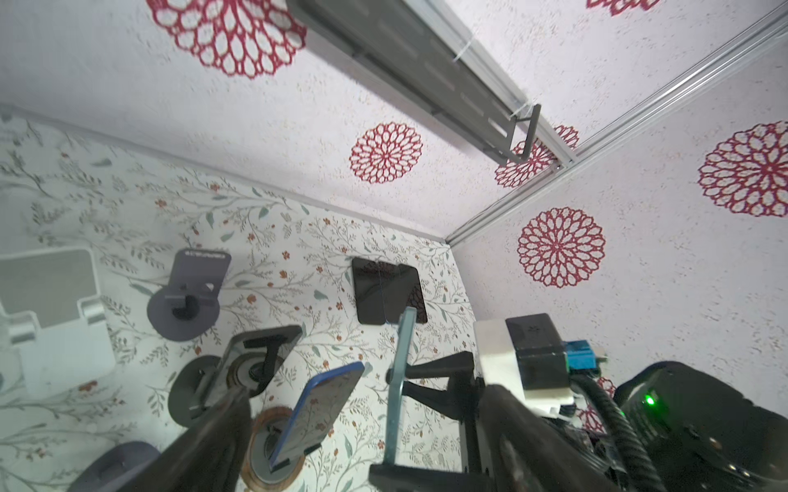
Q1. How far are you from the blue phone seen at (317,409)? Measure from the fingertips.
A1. approximately 0.229 m

